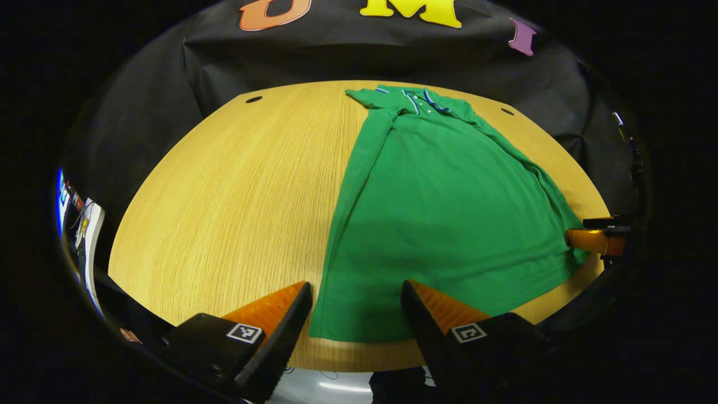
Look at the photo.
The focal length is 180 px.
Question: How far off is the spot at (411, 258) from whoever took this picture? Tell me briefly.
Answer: Looks like 13.0 centimetres.

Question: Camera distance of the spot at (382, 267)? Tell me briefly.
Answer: 12.6 centimetres or so.

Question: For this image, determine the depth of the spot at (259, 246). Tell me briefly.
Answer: 13.4 centimetres, roughly.

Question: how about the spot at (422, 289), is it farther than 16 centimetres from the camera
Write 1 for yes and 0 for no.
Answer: 0

